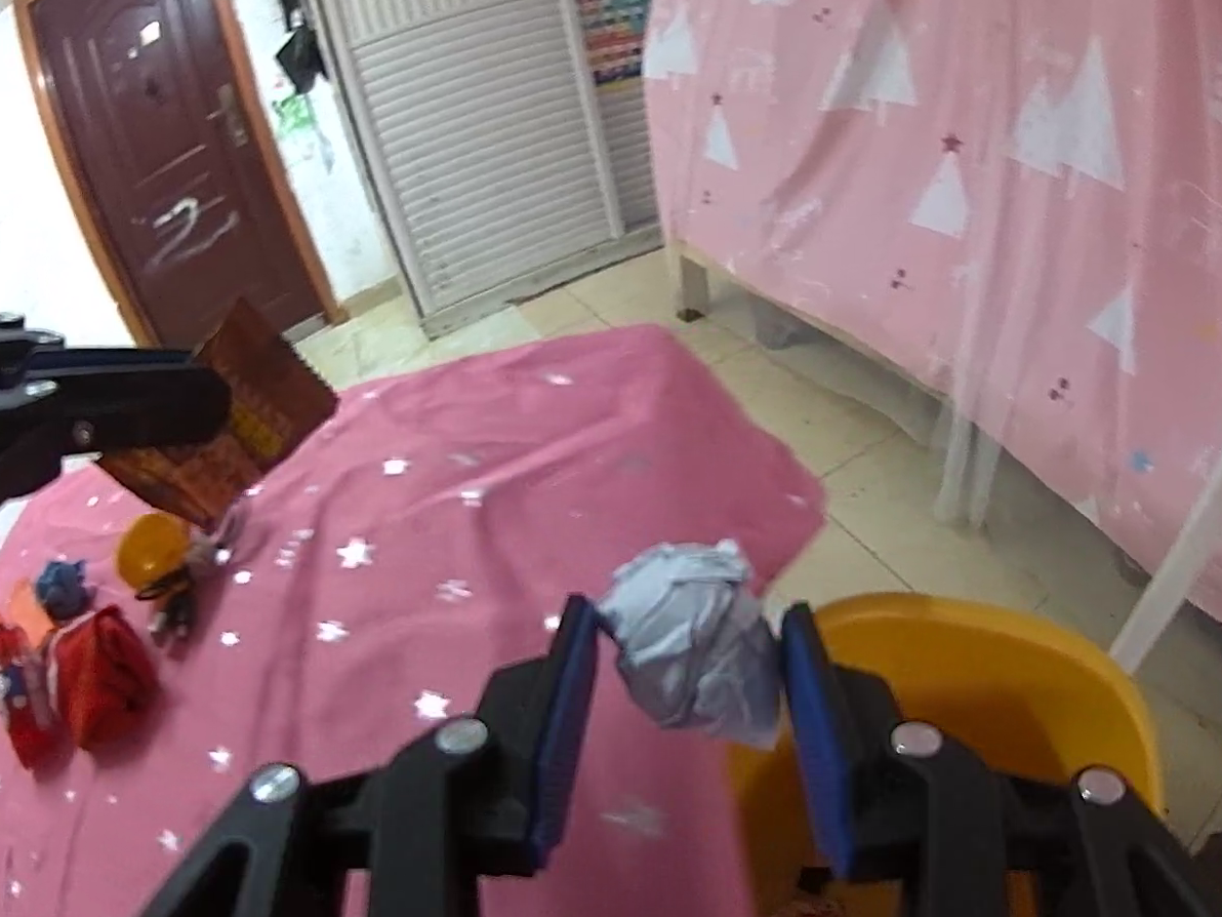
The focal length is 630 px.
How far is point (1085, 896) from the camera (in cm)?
4.8
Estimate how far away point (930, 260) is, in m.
0.961
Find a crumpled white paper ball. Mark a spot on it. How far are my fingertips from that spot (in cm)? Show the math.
Where the fingertips would meet: at (693, 645), depth ≈ 12.9 cm
Crumpled white paper ball: at (695, 646), depth ≈ 10.3 cm
Ahead = object depth - fingertip depth = 10.3 - 12.9 = -2.6 cm
Right of the fingertips ≈ 0.0 cm
Down from the fingertips ≈ -0.7 cm
Distance = √(ahead² + right² + down²) = √((-2.6)² + 0.0² + (-0.7)²) = 2.7 cm
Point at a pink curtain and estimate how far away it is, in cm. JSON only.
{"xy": [1086, 132], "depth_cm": 64.9}
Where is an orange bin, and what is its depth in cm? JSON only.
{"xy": [984, 646], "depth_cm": 29.1}
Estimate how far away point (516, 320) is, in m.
1.967
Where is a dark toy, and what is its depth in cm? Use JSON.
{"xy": [178, 609], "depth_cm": 20.0}
